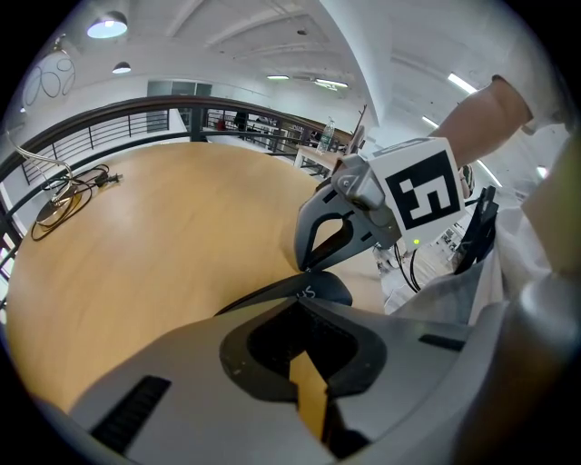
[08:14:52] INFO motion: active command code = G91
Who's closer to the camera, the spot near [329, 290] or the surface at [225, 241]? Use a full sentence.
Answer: Depth-wise, of the spot near [329, 290] and the surface at [225, 241], the nearer is the spot near [329, 290].
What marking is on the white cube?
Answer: A black and white square fiducial marker
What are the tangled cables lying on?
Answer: The tangled cables are on the wooden table.
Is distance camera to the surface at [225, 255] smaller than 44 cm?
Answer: yes
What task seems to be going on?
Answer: Handling a black object with grippers
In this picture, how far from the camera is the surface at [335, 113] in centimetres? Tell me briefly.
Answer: The surface at [335, 113] sits 395.9 cm from the camera.
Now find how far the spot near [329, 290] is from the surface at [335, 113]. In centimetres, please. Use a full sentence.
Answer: A string stretched from the surface at [335, 113] to the spot near [329, 290] would measure 597.2 cm.
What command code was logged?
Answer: The logged command code was G91.
